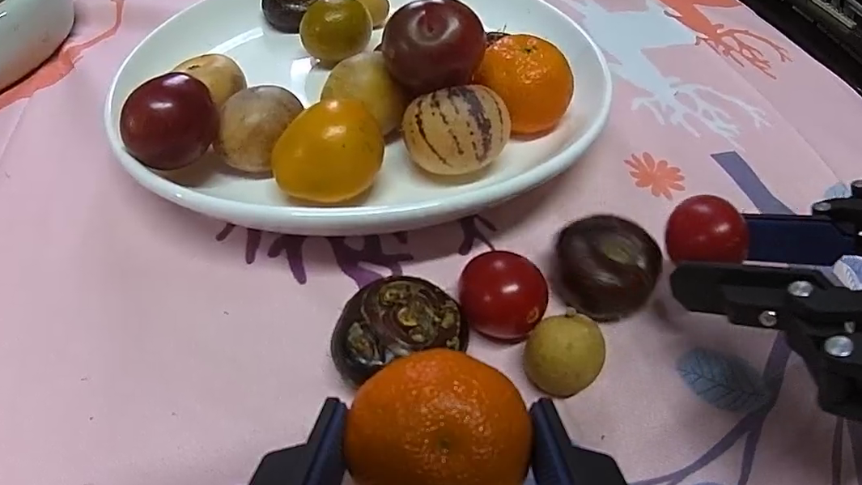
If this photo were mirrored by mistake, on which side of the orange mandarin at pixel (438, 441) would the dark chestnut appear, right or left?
Left.
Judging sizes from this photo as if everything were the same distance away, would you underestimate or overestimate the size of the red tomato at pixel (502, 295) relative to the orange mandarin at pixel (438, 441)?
Underestimate.
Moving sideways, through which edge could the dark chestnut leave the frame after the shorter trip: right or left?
Right.
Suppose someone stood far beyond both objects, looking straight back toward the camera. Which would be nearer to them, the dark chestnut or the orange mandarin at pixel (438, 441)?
The dark chestnut.
